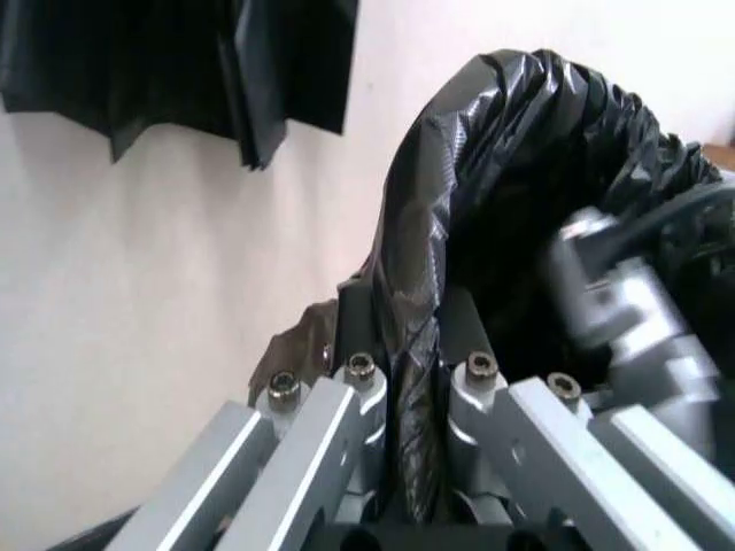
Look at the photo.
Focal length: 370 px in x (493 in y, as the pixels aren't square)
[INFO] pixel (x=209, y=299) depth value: 42.3 centimeters
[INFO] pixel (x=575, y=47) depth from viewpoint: 69.5 centimeters
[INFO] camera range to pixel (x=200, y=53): 31.9 centimeters
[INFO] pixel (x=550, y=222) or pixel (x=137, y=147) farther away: pixel (x=137, y=147)
